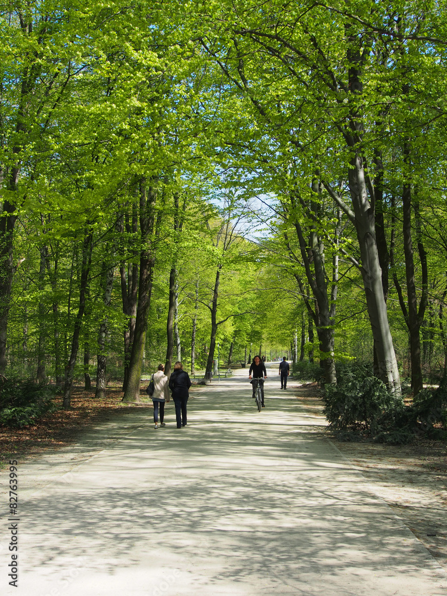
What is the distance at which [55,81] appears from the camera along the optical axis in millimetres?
15977

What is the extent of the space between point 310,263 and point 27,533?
59.0ft

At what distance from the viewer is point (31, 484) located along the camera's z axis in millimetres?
7125

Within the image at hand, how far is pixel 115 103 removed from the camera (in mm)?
11633

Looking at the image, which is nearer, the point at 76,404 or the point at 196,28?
the point at 196,28

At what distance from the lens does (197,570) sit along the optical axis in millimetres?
4098

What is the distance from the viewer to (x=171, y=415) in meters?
16.3

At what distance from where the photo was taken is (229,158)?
13.8 metres

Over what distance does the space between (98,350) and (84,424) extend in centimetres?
531

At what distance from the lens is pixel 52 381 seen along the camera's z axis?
31.9 meters

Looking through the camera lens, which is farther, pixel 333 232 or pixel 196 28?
pixel 333 232

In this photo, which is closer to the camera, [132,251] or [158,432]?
[158,432]

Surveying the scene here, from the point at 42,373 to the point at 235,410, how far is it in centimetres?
1078

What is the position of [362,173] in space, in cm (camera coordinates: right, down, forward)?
(361, -325, 1312)

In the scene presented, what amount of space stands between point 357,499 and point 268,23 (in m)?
9.57

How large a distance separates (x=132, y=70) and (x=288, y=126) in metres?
3.93

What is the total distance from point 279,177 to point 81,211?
17.0 ft

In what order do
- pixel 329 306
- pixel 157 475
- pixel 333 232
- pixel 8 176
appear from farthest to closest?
pixel 329 306 > pixel 333 232 > pixel 8 176 > pixel 157 475

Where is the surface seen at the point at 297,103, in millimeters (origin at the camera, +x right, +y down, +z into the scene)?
(1966, -5156, 13352)

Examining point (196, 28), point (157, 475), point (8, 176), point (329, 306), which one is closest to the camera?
point (157, 475)

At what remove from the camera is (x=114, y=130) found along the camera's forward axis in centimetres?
1334

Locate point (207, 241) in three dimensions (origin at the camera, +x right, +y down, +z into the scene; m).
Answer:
(-0.65, -2.33, 20.84)

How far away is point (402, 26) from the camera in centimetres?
1278
